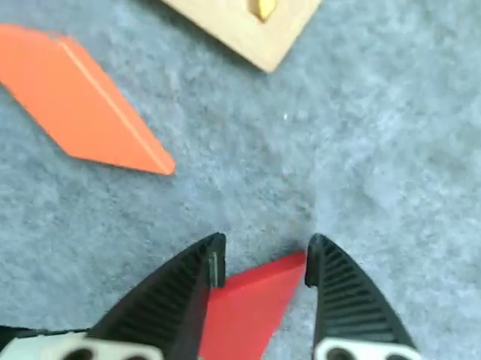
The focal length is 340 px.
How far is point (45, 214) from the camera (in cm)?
13.2
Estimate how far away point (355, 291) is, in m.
0.094
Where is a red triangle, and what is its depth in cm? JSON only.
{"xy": [246, 310], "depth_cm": 13.3}
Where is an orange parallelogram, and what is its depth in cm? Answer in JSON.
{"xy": [49, 73], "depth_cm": 9.8}
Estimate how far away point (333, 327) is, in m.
0.082
